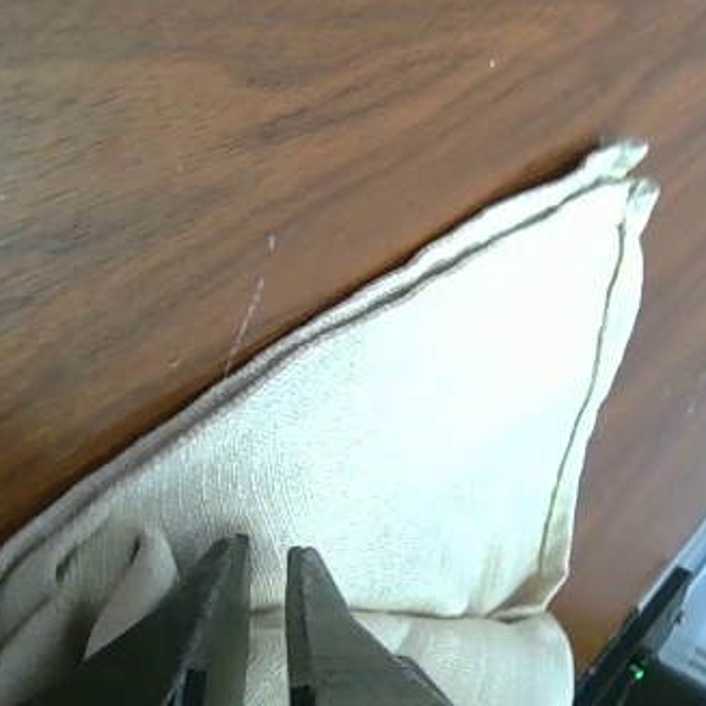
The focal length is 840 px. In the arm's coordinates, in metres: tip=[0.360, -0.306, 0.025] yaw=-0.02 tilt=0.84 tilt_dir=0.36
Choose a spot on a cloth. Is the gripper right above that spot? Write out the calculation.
Cloth: at (406, 435)
Spot straight below the gripper: (231, 535)
Gap right in the image ≈ 0.054 m
Gap up in the image ≈ -0.004 m
Image right, in the arm's axes = (cos(yaw), sin(yaw)) = (cos(-0.02), sin(-0.02)) = (1.000, -0.020)
Image up, in the arm's axes = (-sin(yaw), cos(yaw)) = (0.020, 1.000)
Move = gap right × image right + gap up × image up = 0.054 × (1.000, -0.020) + (-0.004) × (0.020, 1.000) = (0.054, -0.005) m
New position = tip + move = (0.360, -0.306) + (0.054, -0.005) = (0.414, -0.311) m
Distance to move = √(0.054² + (-0.005)²) = 0.054 m
Lined up (within 0.02 m)? 0.054 ≥ 0.02, so no
